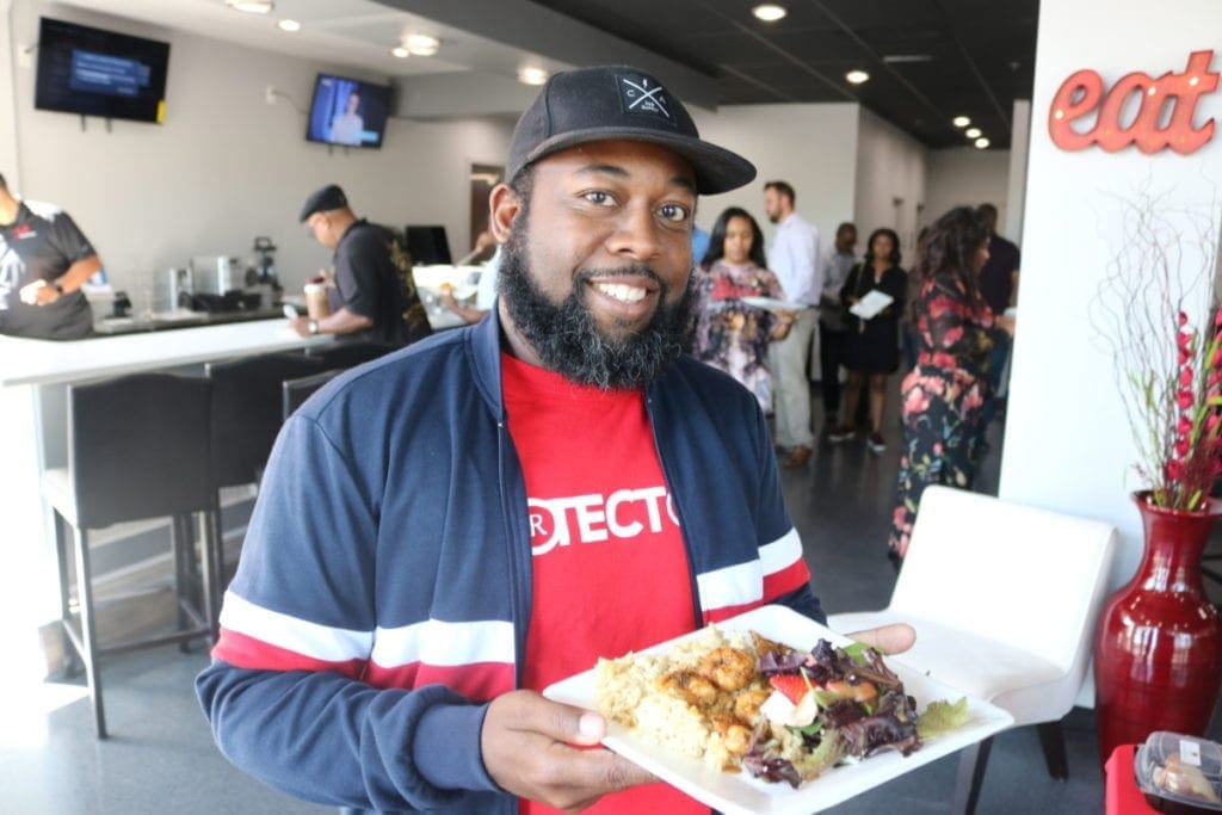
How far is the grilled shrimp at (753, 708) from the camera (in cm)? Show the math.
Edge pixels: (763, 688), (745, 724)
Real size ≈ 4.3 cm
Size in the image = √((763 - 745)² + (724 - 688)²) = 40 px
Focal length ≈ 1000 px
Distance from the camera = focal length × real size / size in the image = 1000 × 4.3 / 40 = 107.5 cm
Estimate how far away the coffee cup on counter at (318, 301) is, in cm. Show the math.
Edge pixels: (314, 283), (319, 319)
Real size ≈ 16.5 cm
Size in the image = √((319 - 314)² + (319 - 283)²) = 36 px
Distance from the camera = focal length × real size / size in the image = 1000 × 16.5 / 36 = 458.3 cm
